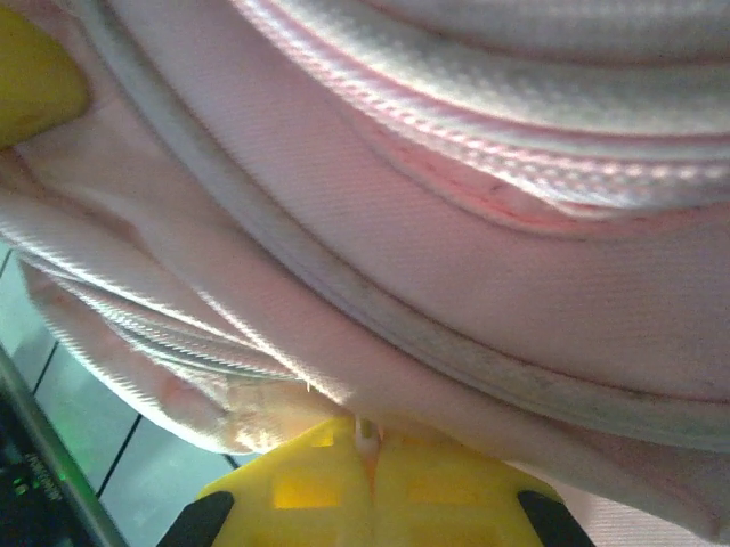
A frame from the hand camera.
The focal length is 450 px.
Is the distance from the camera to the point at (73, 402) greater than the distance to the point at (423, 454)?
Yes.
What is the Euclidean distance between the point at (423, 454) and the point at (448, 423), in inches?
0.3 inches.
What's the distance to the point at (720, 211) from the camera position, in inches?
2.6 inches.
Is it the case that the point at (462, 225) is closer to the camera than the point at (45, 409)?
Yes.
Need the closer of the point at (147, 457) and the point at (448, 423) to the camera.
The point at (448, 423).
